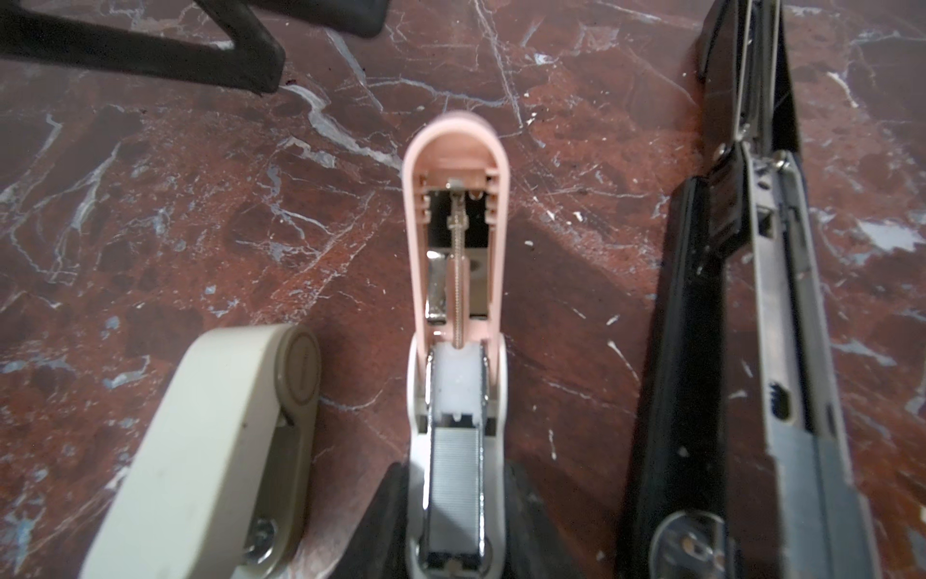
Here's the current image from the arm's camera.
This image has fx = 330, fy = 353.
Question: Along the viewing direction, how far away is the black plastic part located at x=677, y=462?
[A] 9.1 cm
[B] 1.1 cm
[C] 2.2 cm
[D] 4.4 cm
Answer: [A]

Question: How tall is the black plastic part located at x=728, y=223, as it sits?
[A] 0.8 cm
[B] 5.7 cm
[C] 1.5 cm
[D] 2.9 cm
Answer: [D]

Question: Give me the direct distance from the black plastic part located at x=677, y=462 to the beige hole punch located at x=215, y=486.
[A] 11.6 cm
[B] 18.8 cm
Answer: [A]

